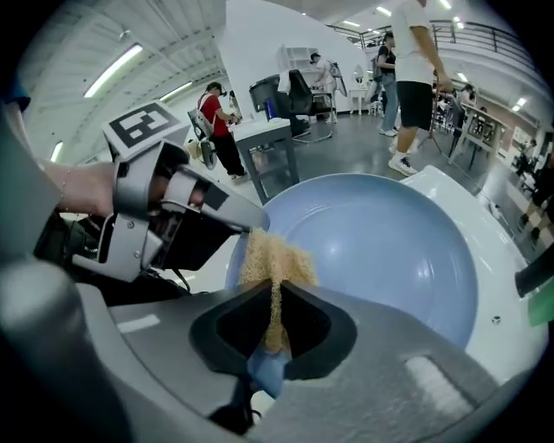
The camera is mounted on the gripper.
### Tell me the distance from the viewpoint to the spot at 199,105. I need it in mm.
About 1184 mm

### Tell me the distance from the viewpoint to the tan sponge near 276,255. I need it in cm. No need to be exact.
About 11 cm

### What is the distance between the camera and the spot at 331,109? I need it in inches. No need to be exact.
About 55 in

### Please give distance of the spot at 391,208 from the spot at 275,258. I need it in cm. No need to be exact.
About 15 cm

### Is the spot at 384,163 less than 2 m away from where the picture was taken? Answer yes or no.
Yes

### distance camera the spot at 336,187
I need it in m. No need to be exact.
About 0.17 m

